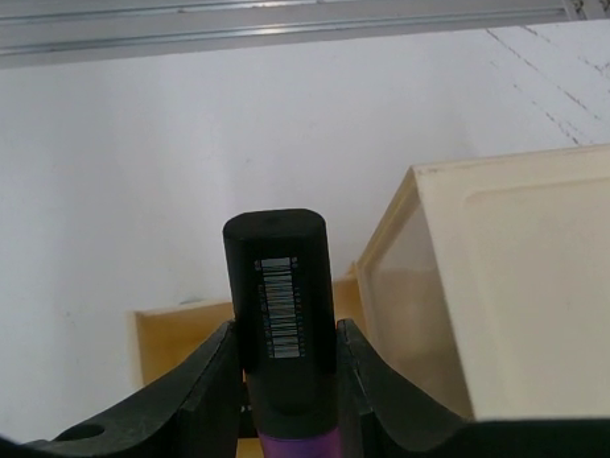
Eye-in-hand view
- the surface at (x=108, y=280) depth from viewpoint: 35.2cm.
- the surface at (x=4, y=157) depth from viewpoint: 37.8cm.
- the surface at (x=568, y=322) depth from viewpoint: 11.8cm.
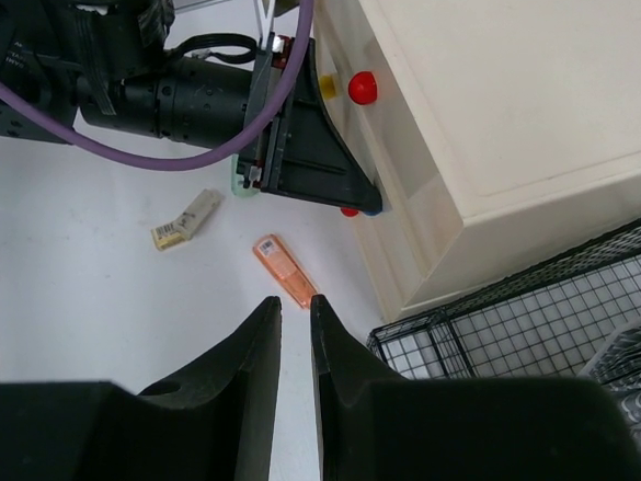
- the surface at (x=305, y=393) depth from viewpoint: 38.4cm.
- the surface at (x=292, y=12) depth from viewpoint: 55.0cm.
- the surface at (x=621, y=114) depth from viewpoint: 20.0cm.
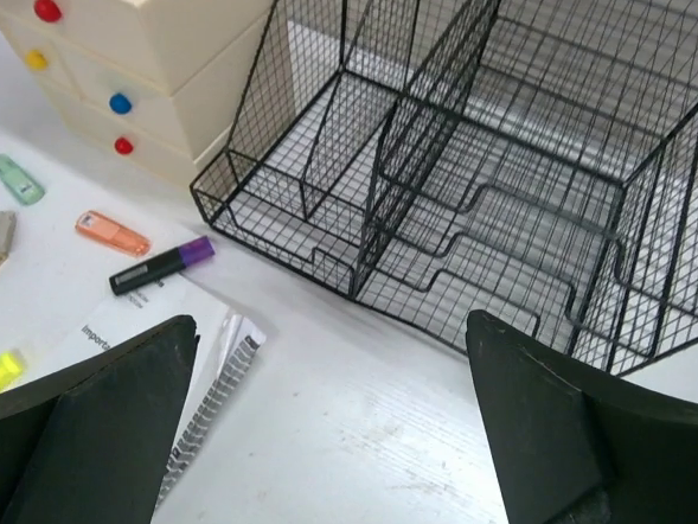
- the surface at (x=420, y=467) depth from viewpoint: 40.5cm.
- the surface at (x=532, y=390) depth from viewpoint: 9.6cm.
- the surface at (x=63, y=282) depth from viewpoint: 47.4cm.
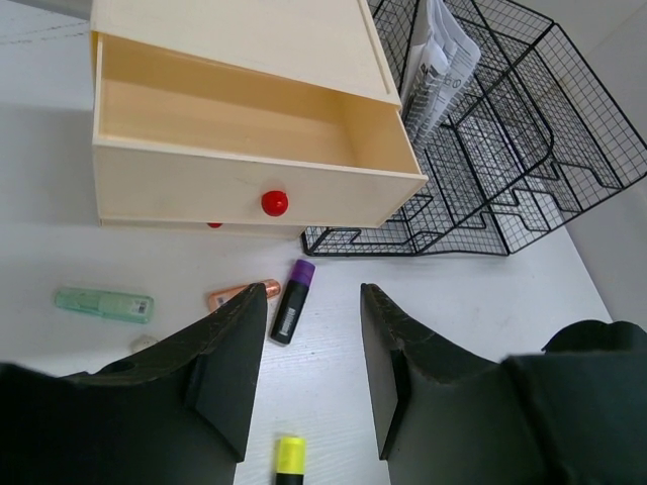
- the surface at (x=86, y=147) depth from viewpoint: 45.2cm.
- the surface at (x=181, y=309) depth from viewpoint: 41.5cm.
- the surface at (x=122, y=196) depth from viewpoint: 24.6cm.
